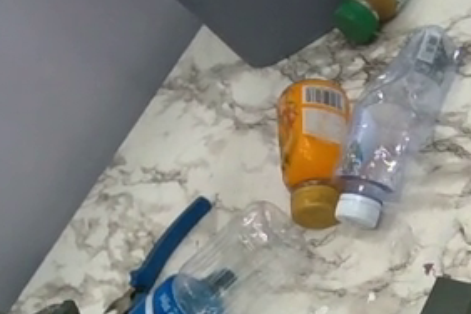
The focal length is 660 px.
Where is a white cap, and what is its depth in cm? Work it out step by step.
Location: (358, 209)
Endpoints: (338, 205), (378, 216)
Size in the image = sqrt((378 - 338)^2 + (216 - 205)^2) = 41 px
Real size ≈ 3.0 cm
Depth = focal length * real size / size in the image = 660 * 3.0 / 41 = 48.3 cm
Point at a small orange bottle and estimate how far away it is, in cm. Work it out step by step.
Location: (313, 106)
Endpoints: (313, 79), (313, 227)
Size in the image = 227 - 79 = 148 px
Real size ≈ 12.2 cm
Depth = focal length * real size / size in the image = 660 * 12.2 / 148 = 54.4 cm
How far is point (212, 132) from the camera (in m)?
0.715
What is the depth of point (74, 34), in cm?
81.6
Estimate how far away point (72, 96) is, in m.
0.831
